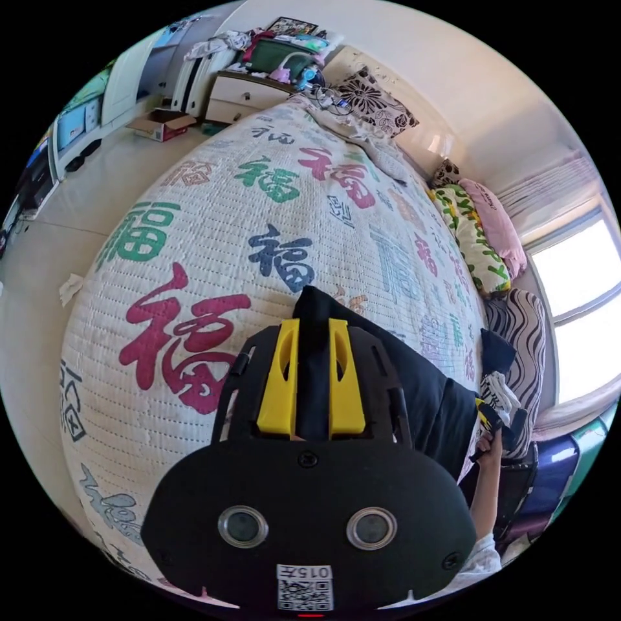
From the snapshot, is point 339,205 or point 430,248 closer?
point 339,205

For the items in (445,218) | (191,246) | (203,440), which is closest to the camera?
(203,440)

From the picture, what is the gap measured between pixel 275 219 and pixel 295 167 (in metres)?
0.180

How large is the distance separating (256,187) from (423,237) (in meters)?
0.559

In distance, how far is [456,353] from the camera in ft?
1.368

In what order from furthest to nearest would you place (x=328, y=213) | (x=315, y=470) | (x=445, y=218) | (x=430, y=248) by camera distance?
1. (x=445, y=218)
2. (x=430, y=248)
3. (x=328, y=213)
4. (x=315, y=470)

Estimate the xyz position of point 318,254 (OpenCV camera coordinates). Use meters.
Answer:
(0.009, -0.087, 0.247)

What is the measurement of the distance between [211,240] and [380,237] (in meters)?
0.323

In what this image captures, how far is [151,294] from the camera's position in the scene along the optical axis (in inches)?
5.18

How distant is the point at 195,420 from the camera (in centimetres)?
12.5

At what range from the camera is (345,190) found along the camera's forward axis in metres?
0.337

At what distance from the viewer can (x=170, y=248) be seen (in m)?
0.151

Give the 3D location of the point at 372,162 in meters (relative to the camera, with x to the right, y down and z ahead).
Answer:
(0.248, -0.634, 0.565)

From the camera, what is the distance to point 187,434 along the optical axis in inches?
4.58

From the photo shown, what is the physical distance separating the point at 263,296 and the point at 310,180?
272 millimetres

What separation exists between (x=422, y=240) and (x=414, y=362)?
0.467 meters

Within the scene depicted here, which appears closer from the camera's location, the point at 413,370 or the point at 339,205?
the point at 413,370

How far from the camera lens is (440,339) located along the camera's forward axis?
14.89 inches

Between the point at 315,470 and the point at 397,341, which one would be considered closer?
the point at 315,470

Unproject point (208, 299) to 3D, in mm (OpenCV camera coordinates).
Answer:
(-102, -16, 161)

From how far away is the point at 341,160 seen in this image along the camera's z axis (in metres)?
0.421

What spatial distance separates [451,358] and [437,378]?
7.38 inches

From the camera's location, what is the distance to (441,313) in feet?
1.368
